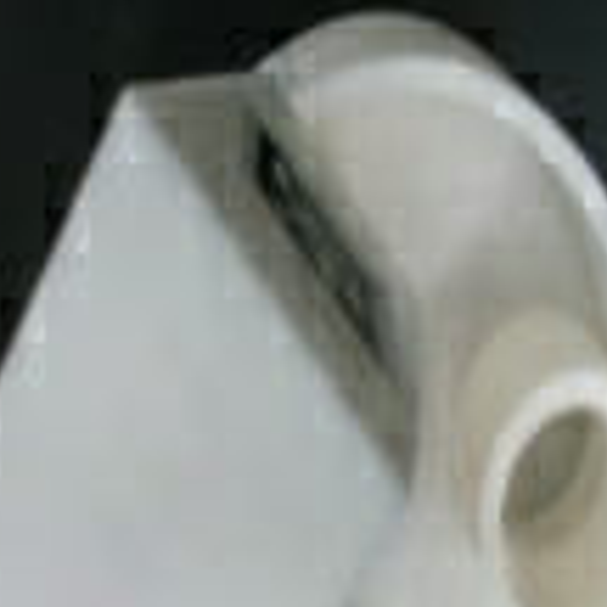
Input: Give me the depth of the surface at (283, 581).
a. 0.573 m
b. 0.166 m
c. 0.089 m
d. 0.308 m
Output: c
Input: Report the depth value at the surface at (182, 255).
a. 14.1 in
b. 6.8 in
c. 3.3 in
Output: c
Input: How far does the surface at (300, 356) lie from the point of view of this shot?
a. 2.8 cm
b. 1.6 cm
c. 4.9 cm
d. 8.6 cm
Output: d
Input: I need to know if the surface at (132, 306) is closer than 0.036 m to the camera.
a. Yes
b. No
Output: b
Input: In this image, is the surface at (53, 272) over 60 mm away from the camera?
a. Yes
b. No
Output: a
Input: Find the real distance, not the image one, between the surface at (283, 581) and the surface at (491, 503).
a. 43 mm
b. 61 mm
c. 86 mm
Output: c
